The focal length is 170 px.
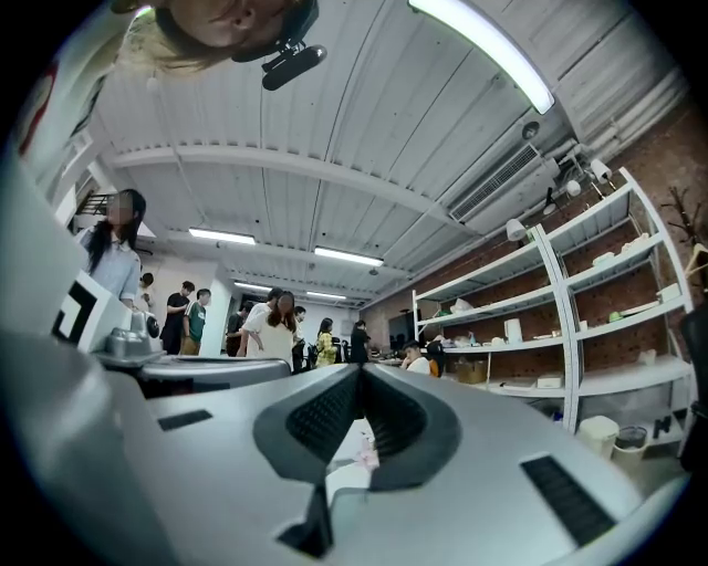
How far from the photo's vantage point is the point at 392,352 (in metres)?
4.279

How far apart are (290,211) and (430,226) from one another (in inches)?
95.56

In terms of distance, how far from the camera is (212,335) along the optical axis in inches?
166.80

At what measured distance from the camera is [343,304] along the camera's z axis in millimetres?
6546

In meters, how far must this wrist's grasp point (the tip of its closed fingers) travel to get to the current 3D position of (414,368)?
1.979

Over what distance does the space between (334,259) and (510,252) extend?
3.396 meters

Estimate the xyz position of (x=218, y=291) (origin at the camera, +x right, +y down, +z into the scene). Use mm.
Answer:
(-4408, 316, 4448)

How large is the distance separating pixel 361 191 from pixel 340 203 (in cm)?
39.3

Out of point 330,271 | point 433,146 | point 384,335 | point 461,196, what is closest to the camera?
point 433,146

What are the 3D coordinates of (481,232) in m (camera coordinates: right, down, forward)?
(1.954, -0.763, 2.203)

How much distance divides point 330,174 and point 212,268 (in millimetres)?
4829

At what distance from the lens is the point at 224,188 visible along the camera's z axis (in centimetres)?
197.0

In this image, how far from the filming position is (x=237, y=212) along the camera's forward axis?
2.485 meters

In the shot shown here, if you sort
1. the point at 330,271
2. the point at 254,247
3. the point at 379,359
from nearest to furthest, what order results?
1. the point at 254,247
2. the point at 379,359
3. the point at 330,271

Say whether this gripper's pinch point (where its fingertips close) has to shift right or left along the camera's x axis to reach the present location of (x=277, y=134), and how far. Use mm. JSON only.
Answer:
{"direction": "left", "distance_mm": 868}

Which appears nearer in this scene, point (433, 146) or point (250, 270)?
point (433, 146)

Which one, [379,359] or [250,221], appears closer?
[250,221]

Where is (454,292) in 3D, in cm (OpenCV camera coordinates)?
(160.6, 18.1, 252.6)

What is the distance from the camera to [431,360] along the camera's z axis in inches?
70.42

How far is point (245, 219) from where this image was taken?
104.62 inches

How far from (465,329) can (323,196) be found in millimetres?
3121

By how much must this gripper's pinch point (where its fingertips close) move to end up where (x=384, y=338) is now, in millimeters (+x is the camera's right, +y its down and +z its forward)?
(952, 1902, 5366)

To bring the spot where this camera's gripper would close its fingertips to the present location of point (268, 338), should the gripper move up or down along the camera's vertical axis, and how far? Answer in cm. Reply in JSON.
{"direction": "down", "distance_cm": 60.8}

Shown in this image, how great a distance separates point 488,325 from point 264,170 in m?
3.846

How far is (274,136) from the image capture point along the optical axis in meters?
1.403

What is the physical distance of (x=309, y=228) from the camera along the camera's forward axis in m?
2.946
